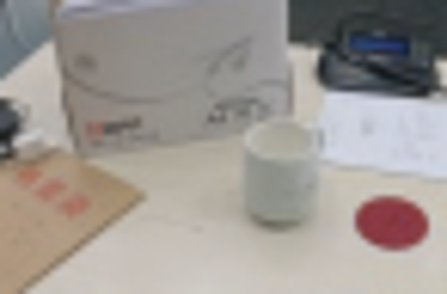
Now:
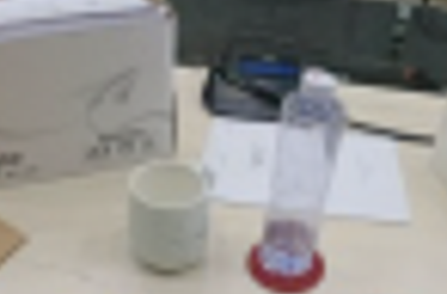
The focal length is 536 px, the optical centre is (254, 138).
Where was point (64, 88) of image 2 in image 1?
[183, 57]
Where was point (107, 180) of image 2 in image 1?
[224, 144]
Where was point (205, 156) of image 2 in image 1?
[318, 120]
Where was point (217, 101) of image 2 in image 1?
[331, 76]
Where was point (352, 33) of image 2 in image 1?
out of view
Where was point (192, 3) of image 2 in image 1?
out of view
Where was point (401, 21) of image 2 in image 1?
out of view
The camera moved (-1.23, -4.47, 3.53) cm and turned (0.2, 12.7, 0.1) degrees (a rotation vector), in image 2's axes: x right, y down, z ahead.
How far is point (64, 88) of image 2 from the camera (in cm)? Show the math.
In image 1: (183, 57)
Lens distortion: too large to triangulate
Estimated depth ≈ 63.0 cm
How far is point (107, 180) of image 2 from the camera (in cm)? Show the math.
In image 1: (224, 144)
Lens distortion: small
Without the rotation = (224, 144) rotated by (-0.2, -12.7, -0.1) degrees = (101, 146)
Parallax in y = 146 - 180 = -34 px
Pixels from centre = 146 - 138 = 8 px
Depth = (focal length * move down - pixels from centre * move ahead) / parallax = (536 * (-4.47) - 8 * 3.53) / (-34) = (-2395.92 - 28.24) / (-34) = -2424.16 / (-34) = 71.3 cm
